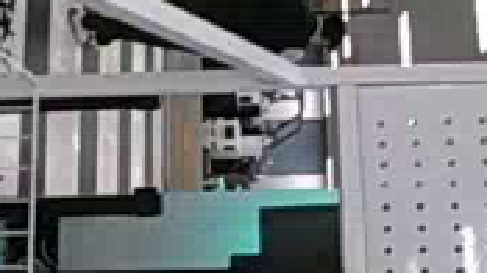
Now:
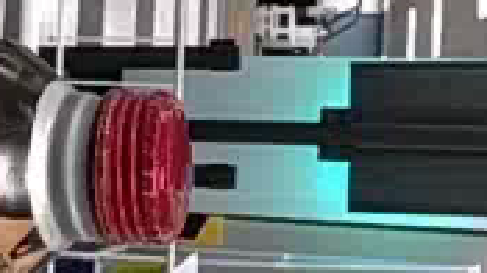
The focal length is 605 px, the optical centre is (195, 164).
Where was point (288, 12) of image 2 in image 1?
[232, 124]
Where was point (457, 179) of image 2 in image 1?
out of view
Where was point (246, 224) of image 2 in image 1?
out of view
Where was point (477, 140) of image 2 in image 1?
out of view
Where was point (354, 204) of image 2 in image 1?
out of view
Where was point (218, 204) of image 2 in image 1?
out of view
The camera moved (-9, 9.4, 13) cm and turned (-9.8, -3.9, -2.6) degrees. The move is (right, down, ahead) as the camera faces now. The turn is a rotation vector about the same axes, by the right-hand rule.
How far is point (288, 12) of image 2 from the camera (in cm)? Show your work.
In image 1: (232, 124)
Lens distortion: small
Without the rotation = (232, 124) rotated by (9.8, 3.9, 2.6) degrees = (279, 20)
Disparity in x = 279 - 288 = -9 px, too small to triangulate
Depth ~ 811.4 cm
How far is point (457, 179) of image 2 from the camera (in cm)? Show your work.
In image 1: out of view, so can't triangulate
Depth ~ 125.6 cm
